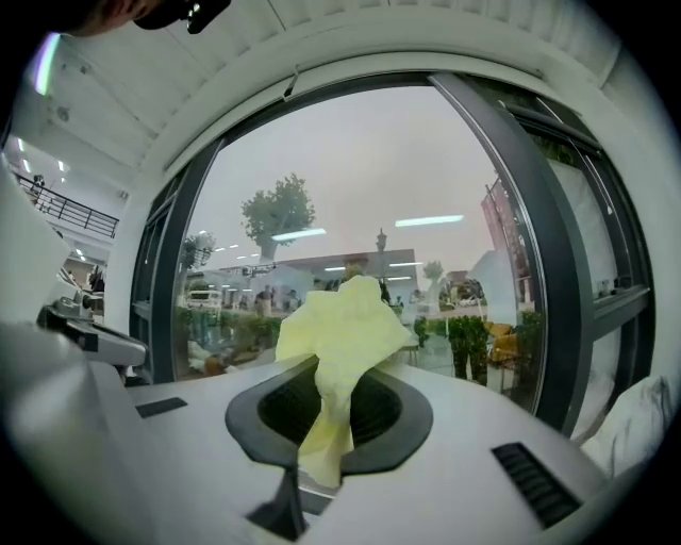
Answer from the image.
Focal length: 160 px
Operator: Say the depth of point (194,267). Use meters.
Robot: 0.72 meters
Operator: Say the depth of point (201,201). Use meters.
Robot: 0.80 meters
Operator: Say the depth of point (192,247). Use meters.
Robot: 0.74 meters
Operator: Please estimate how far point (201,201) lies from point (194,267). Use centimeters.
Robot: 44 centimeters
